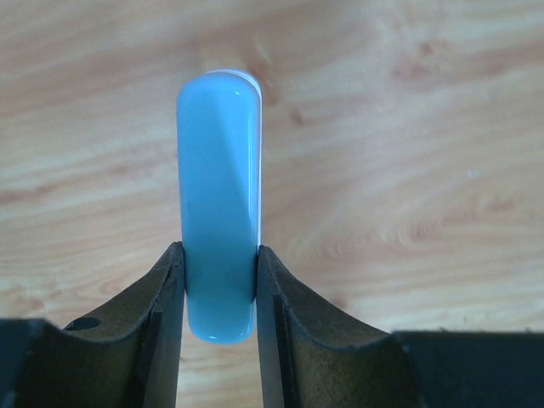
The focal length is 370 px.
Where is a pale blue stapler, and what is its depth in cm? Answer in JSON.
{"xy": [219, 154], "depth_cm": 12.1}
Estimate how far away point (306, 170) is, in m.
0.231
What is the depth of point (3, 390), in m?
0.030
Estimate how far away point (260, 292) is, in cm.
11.8
